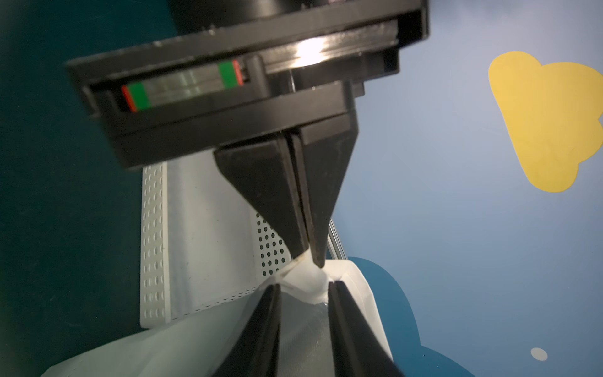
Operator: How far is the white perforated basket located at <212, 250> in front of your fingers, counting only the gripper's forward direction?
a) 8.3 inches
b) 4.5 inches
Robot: a) 8.3 inches
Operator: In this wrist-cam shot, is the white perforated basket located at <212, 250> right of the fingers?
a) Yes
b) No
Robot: b) No
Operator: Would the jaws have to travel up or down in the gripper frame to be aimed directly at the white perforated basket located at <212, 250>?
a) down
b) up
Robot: a) down
